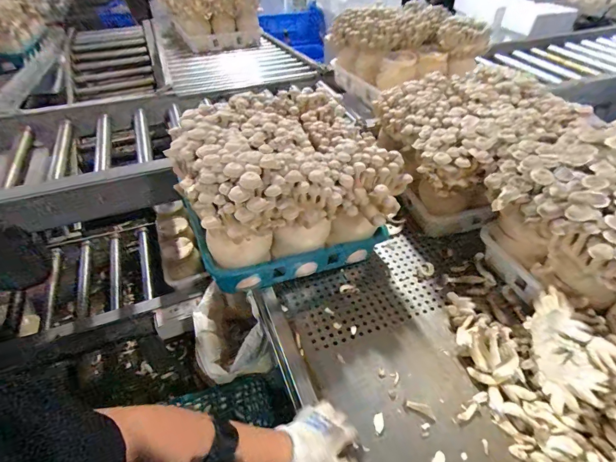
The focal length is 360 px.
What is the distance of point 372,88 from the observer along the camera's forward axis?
1.412 meters

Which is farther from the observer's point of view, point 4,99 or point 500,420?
point 4,99

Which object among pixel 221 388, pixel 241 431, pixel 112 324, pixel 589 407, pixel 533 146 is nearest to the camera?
pixel 241 431

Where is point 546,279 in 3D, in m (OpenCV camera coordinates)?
(0.484, 0.098, 0.724)

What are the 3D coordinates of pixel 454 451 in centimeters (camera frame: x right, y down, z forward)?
(24.3, 36.5, 59.0)

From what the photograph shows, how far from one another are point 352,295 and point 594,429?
0.486 metres

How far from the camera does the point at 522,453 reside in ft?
1.935

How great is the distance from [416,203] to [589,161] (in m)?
0.401

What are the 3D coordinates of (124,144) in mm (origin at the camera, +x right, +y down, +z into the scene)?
(-1069, -501, 2074)

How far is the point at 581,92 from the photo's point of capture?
160.6 centimetres

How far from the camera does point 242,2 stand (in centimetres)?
200.4

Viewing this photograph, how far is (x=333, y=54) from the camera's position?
62.36 inches

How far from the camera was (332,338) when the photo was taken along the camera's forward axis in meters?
0.755

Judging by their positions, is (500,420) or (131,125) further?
(131,125)

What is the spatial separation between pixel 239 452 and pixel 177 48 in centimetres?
268.1

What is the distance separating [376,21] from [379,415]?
4.290 ft

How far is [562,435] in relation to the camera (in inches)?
23.11

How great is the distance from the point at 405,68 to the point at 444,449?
1.206 meters

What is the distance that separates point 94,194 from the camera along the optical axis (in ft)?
3.432

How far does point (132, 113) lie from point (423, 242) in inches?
51.04

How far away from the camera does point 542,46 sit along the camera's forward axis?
2.035 metres

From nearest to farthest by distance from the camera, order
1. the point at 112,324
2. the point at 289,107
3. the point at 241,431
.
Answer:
1. the point at 241,431
2. the point at 289,107
3. the point at 112,324
